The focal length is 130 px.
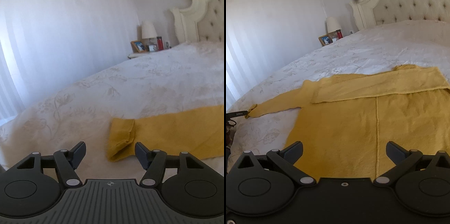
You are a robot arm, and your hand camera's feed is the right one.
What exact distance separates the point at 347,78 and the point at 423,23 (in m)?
0.88

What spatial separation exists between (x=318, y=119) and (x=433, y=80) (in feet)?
1.02

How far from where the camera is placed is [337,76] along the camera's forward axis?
430 millimetres

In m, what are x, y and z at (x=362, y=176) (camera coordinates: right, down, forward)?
(0.034, 0.091, 0.164)

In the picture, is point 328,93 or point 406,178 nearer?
point 406,178

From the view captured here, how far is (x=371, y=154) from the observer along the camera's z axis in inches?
7.31

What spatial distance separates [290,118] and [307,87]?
0.480 ft

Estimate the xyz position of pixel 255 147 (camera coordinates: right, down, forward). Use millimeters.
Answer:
(-230, 96, 290)

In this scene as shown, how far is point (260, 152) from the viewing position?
0.885 feet

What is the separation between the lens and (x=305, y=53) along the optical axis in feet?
4.67

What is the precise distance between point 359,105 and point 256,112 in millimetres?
413

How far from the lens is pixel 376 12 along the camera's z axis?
3.231 feet

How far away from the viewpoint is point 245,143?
0.32 metres

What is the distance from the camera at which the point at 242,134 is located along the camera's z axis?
14.52 inches

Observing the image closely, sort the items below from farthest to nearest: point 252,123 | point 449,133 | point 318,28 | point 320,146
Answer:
point 318,28 → point 252,123 → point 320,146 → point 449,133

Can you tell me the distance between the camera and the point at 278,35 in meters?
1.11

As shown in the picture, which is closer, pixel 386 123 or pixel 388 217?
pixel 388 217

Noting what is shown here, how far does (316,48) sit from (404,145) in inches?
64.64

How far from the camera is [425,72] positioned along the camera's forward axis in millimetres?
294

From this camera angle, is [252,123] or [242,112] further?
[252,123]

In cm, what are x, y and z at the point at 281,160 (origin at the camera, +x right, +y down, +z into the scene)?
(-3.9, 3.2, 7.6)

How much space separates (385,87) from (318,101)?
0.18 meters

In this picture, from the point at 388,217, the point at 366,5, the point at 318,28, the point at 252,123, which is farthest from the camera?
the point at 318,28
